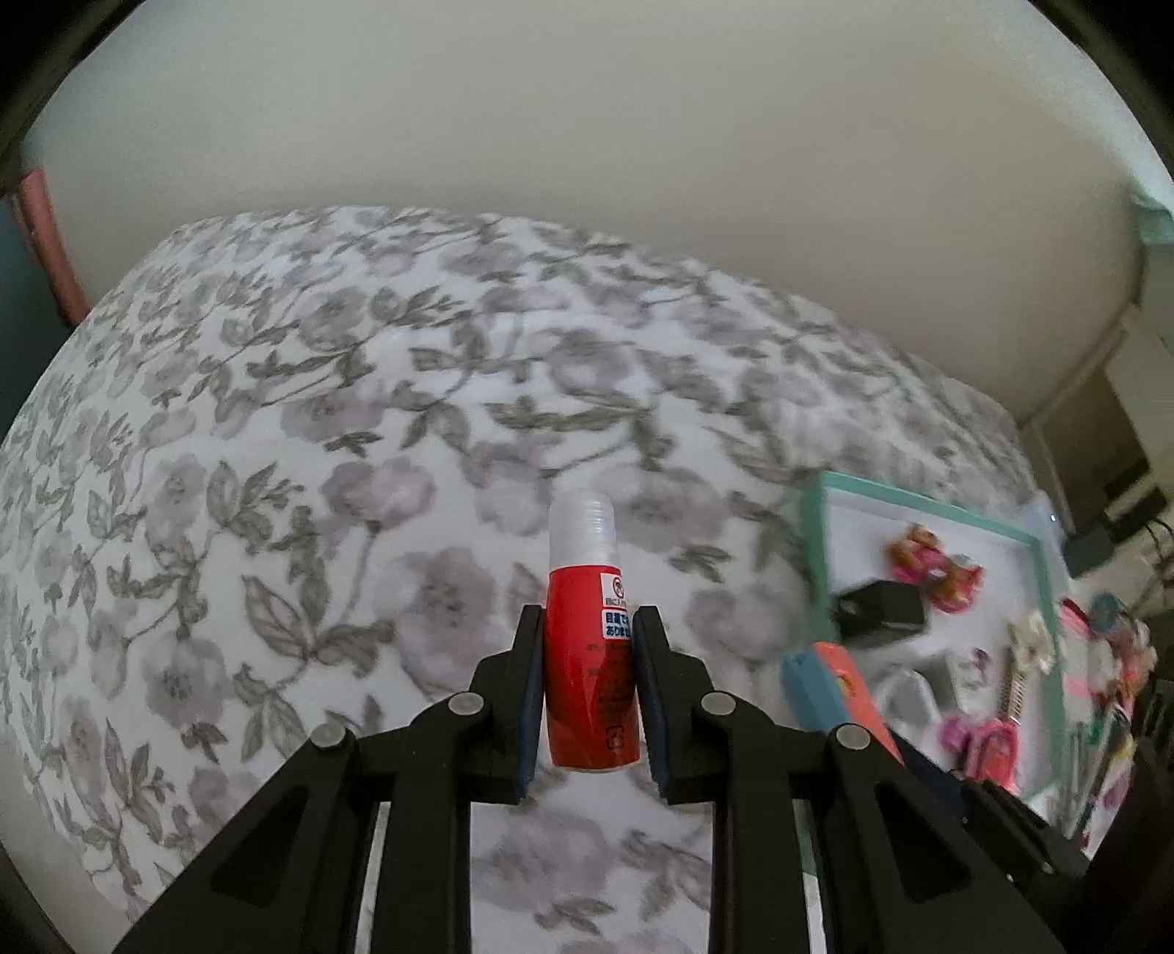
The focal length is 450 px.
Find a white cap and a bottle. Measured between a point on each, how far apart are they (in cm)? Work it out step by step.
White cap: at (580, 514), depth ≈ 12.3 cm
Bottle: at (588, 674), depth ≈ 10.0 cm
Difference across the image ≈ 3.7 cm
Depth difference = 12.3 - 10.0 = 2.3 cm
Total distance = sqrt(difference across the image^2 + depth difference^2) = sqrt(3.7^2 + 2.3^2) = 4.4 cm
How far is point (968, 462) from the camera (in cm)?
32.1
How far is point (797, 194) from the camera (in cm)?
33.0
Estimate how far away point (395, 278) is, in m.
0.323
